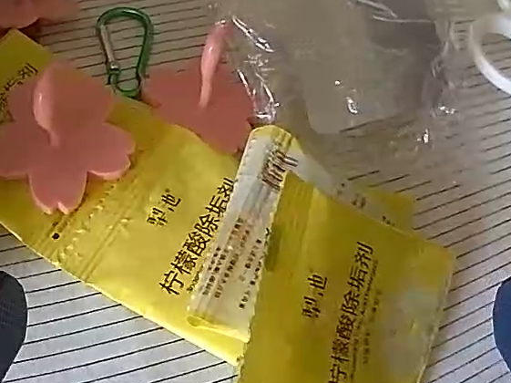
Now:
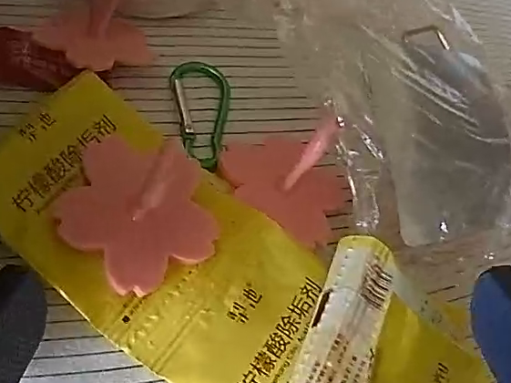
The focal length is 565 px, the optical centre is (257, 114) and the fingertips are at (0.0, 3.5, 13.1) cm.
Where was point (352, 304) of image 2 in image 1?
[253, 189]
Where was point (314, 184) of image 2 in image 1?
[236, 96]
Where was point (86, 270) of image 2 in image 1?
[16, 197]
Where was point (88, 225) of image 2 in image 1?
[14, 156]
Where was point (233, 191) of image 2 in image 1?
[154, 112]
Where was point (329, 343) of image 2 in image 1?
[229, 228]
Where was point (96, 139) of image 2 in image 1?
[19, 83]
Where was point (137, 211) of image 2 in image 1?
[55, 137]
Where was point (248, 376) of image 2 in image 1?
[169, 275]
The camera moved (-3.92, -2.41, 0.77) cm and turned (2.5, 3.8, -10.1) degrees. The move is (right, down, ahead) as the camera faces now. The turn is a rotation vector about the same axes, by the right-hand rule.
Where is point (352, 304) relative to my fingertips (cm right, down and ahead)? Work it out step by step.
Match in image 1: (253, 189)
Lens distortion: noticeable, but triangulation still works here
With the camera's turn undone = (253, 189) rotated by (-2.5, -3.8, 10.1) degrees = (200, 209)
Parallax in x = 200 - 352 = -152 px
Pixels from centre = 200 - 257 = -57 px
Depth = (focal length * move right - pixels from centre * move ahead) / parallax = (565 * (-3.92) - (-57) * 0.77) / (-152) = (-2214.8 - (-43.89)) / (-152) = -2170.91 / (-152) = 14.3 cm
Right of the camera ~ 2.6 cm
Down from the camera ~ 5.1 cm
From the fingertips = (right, down, depth) - fingertips = (2.6, 5.1, 14.3) - (0.0, 3.5, 13.1) = (2.6, 1.6, 1.2) cm
If I closed now, would that point be between the fingertips? no
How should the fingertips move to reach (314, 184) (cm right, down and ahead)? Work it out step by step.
Match in image 1: (236, 96)
Lens distortion: small
With the camera's turn undone = (236, 96) rotated by (-2.5, -3.8, 10.1) degrees = (200, 114)
Parallax in x = 200 - 314 = -114 px
Pixels from centre = 200 - 257 = -57 px
Depth = (focal length * move right - pixels from centre * move ahead) / parallax = (565 * (-3.92) - (-57) * 0.77) / (-114) = (-2214.8 - (-43.89)) / (-114) = -2170.91 / (-114) = 19.0 cm
Right of the camera = (x - centre x) * depth / focal length = (314 - 257) * 19.0 / 565 = 1.9 cm
Down from the camera = (y - centre y) * depth / focal length = (184 - 114) * 19.0 / 565 = 2.4 cm
From the fingertips = (right, down, depth) - fingertips = (1.9, 2.4, 19.0) - (0.0, 3.5, 13.1) = (1.9, -1.1, 5.9) cm
If I closed now, would that point be between the fingertips? no
